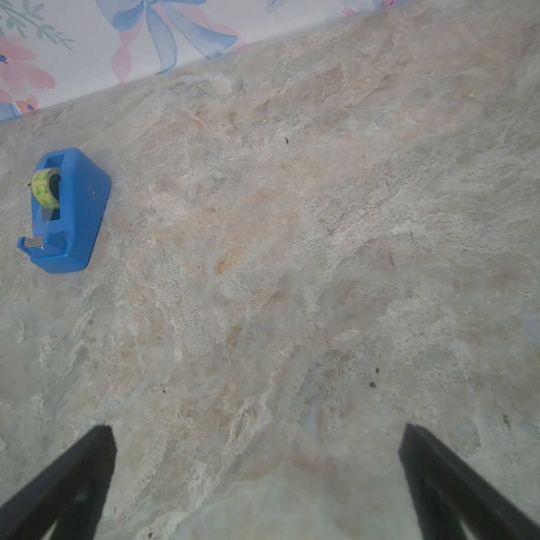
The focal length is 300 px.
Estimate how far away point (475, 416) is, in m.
0.19
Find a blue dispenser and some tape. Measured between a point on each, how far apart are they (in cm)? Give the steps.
Blue dispenser: pixel (57, 248), depth: about 29.2 cm
Tape: pixel (45, 178), depth: about 29.5 cm
Offset in the image plane: about 6.5 cm
Depth offset = 29.5 - 29.2 = 0.3 cm
Distance = sqrt(offset in the image plane^2 + depth offset^2) = sqrt(6.5^2 + 0.3^2) = 6.5 cm
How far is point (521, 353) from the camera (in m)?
0.20
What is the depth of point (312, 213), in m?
0.28
